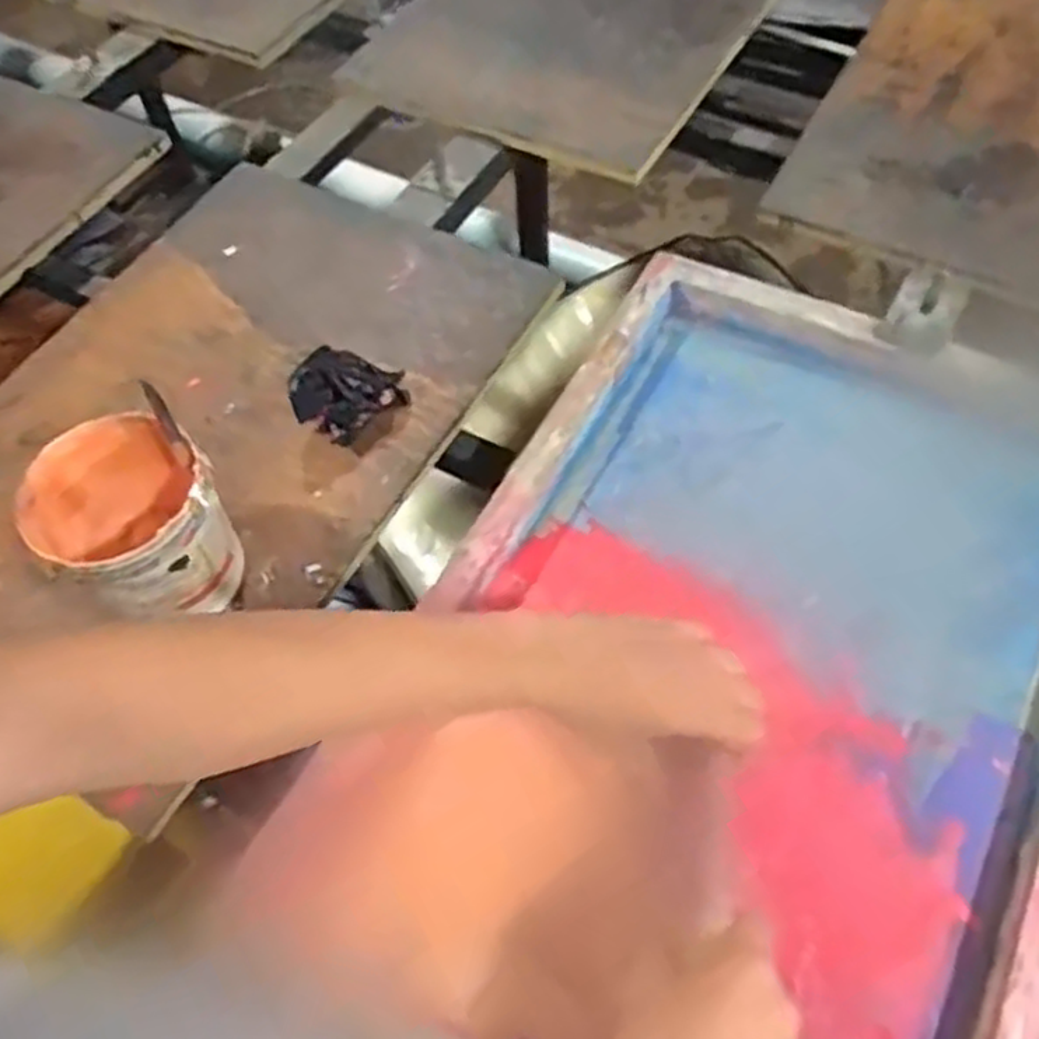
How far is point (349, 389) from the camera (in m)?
0.761
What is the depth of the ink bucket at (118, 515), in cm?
67.1
